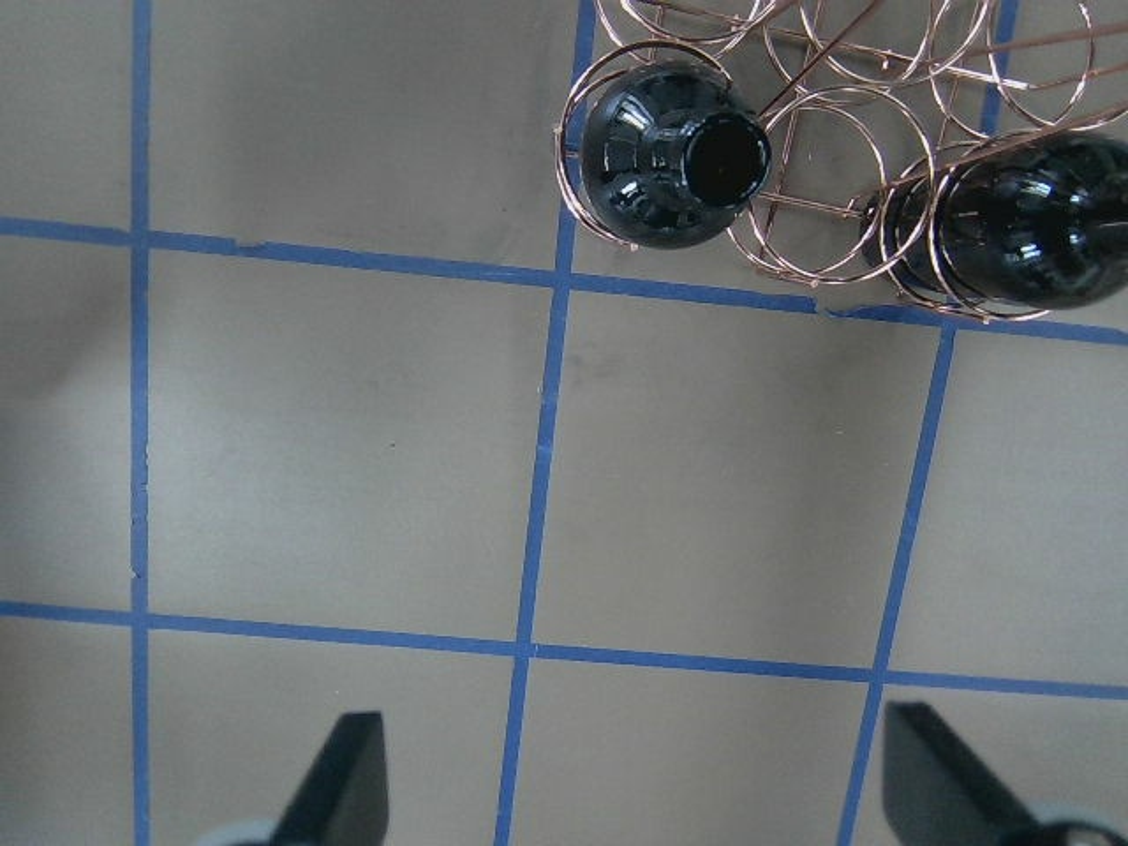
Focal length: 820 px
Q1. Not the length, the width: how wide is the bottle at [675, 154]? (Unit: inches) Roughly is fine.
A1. Approx. 3 inches

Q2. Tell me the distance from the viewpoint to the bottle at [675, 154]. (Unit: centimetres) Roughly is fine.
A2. Approx. 23 centimetres

